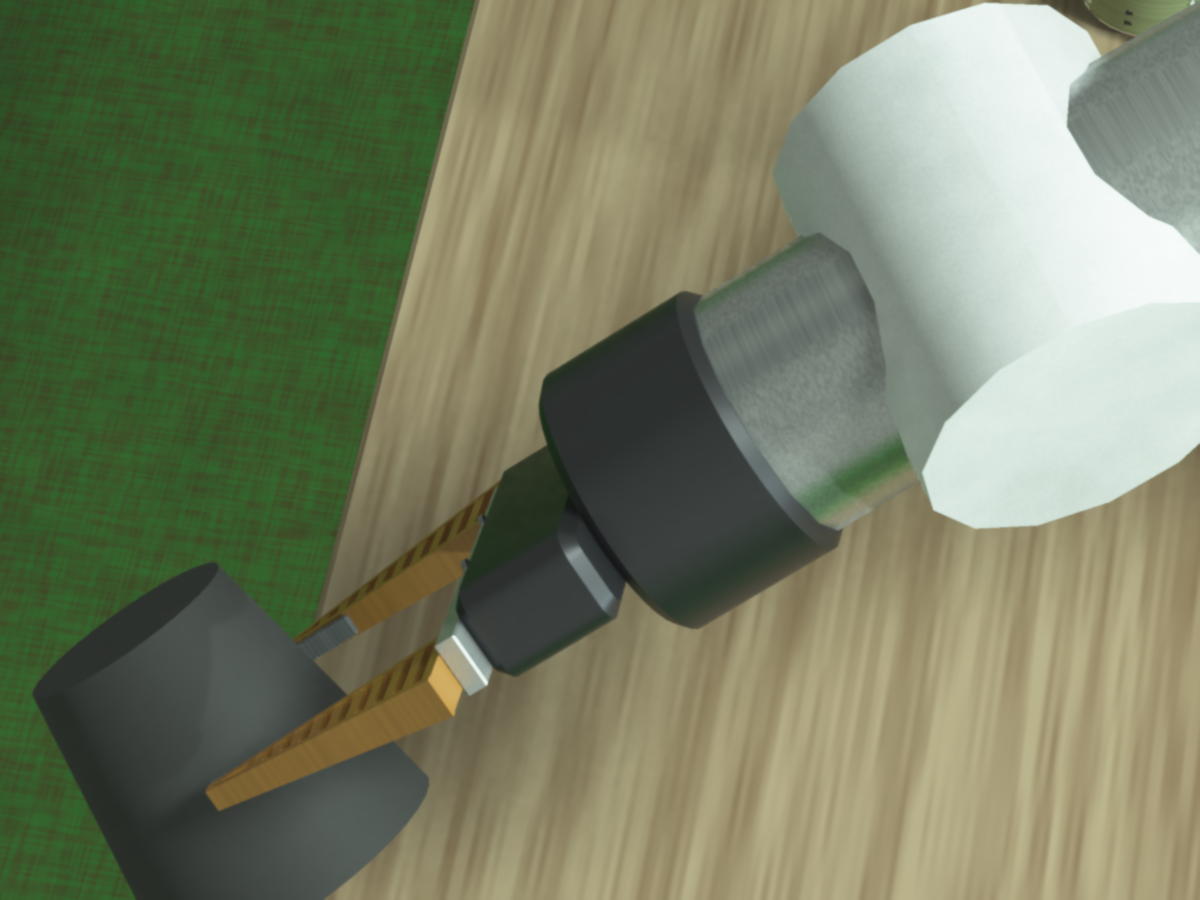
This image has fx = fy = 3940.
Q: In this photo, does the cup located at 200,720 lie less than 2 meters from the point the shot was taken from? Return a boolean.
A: True
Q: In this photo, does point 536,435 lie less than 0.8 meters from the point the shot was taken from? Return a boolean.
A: False
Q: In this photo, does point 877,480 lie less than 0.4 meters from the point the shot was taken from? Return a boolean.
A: False
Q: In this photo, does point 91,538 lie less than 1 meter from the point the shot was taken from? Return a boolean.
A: False
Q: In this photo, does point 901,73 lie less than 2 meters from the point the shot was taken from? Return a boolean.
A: True
